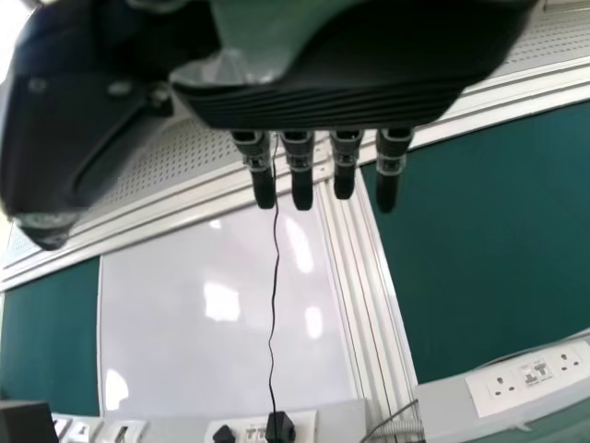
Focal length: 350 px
### Point (160,274) vs point (571,184), which is nearer the lens?
point (571,184)

### I want to know how far point (414,300) is from the camera.
604 mm

### Tell me the distance from the viewpoint to point (451,181).
652 mm

### Now find how far point (160,274) is from point (569,282).
873 mm

### Find the distance between point (459,211) and the camera.
628 mm

### Compared with point (569,282), is point (505,198) farther from the camera?
yep

